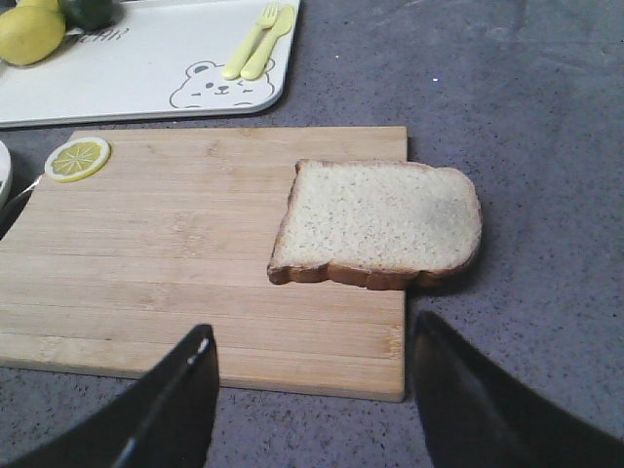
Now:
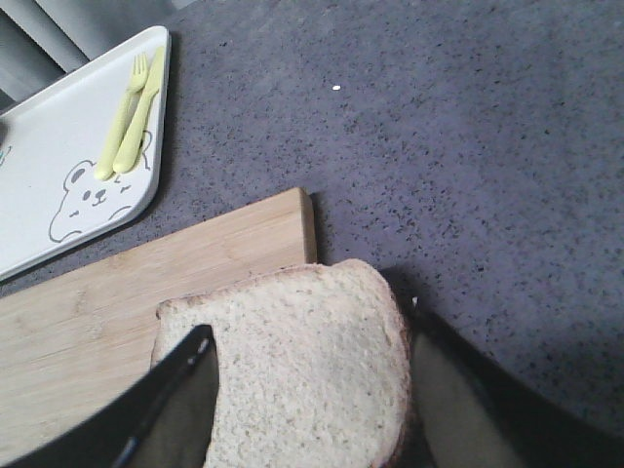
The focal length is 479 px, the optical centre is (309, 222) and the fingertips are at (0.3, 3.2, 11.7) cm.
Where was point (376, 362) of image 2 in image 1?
[460, 221]
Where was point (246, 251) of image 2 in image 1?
[360, 152]
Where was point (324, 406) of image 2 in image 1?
[421, 234]
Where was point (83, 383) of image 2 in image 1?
[215, 197]
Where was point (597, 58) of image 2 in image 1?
[617, 119]
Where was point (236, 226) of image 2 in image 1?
[352, 136]
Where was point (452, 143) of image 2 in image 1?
[514, 136]
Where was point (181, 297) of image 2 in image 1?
[317, 160]
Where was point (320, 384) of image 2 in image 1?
[420, 224]
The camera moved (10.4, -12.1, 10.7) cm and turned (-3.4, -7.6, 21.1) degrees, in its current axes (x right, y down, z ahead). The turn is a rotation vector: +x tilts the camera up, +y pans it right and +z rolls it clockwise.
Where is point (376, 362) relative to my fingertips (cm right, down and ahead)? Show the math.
Match in image 1: (460, 221)
Lens distortion: small
Corrected for the turn = (460, 221) rotated by (3.4, 7.6, -21.1) degrees = (516, 123)
Parallax in y = 123 − 362 = -239 px
Pixels from centre = 123 − 222 = -99 px
Depth = (focal length × move down − pixels from centre × move ahead) / parallax = (479 × (-12.1) − (-99) × 10.7) / (-239) = (-5795.9 − (-1059.3)) / (-239) = -4736.6 / (-239) = 19.8 cm
Right of the camera = (x − centre x) × depth / focal length = (376 − 309) × 19.8 / 479 = 2.8 cm
Down from the camera = (y − centre y) × depth / focal length = (362 − 222) × 19.8 / 479 = 5.8 cm
From the fingertips = (right, down, depth) − fingertips = (2.8, 5.8, 19.8) − (0.3, 3.2, 11.7) = (2.5, 2.6, 8.1) cm
Is that point where the fingertips would close? no
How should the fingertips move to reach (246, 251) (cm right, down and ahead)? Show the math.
Match in image 1: (360, 152)
Lens distortion: small
Corrected for the turn = (360, 152) rotated by (3.4, 7.6, -21.1) degrees = (390, 96)
Parallax in y = 96 − 251 = -155 px
Pixels from centre = 96 − 222 = -126 px
Depth = (focal length × move down − pixels from centre × move ahead) / parallax = (479 × (-12.1) − (-126) × 10.7) / (-155) = (-5795.9 − (-1348.2)) / (-155) = -4447.7 / (-155) = 28.7 cm
Right of the camera = (x − centre x) × depth / focal length = (246 − 309) × 28.7 / 479 = -3.8 cm
Down from the camera = (y − centre y) × depth / focal length = (251 − 222) × 28.7 / 479 = 1.7 cm
From the fingertips = (right, down, depth) − fingertips = (-3.8, 1.7, 28.7) − (0.3, 3.2, 11.7) = (-4.1, -1.5, 17.0) cm
Is that point where the fingertips would close? no
